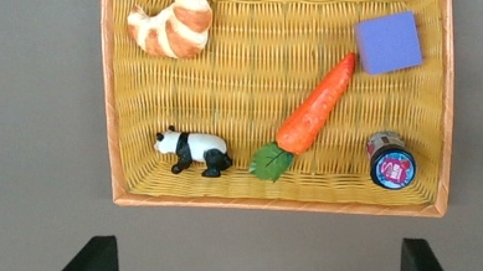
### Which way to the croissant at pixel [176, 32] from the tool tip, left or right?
left

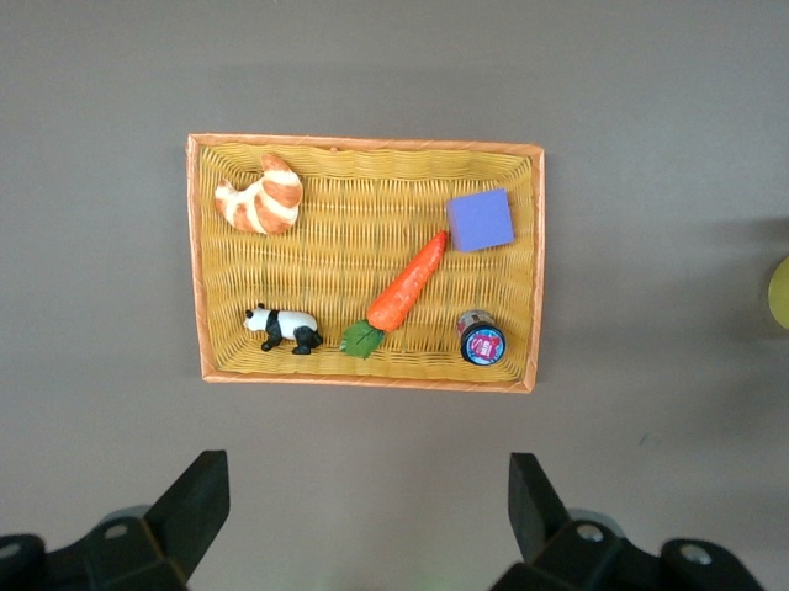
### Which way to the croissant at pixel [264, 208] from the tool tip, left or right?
left

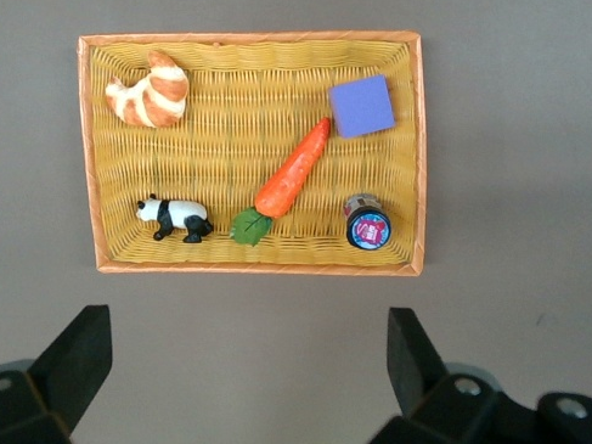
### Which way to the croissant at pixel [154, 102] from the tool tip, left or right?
left

